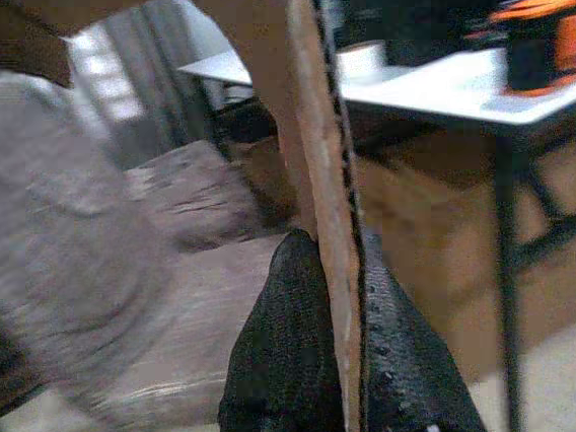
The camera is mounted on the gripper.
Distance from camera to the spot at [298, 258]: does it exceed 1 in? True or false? true
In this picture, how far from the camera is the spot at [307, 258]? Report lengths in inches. 3.0 in
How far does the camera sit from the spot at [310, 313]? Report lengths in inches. 2.6 in
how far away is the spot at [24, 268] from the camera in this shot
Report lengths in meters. 0.598 m
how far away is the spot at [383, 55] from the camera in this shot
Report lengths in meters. 0.748 m
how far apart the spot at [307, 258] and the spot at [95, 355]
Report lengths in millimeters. 686 mm
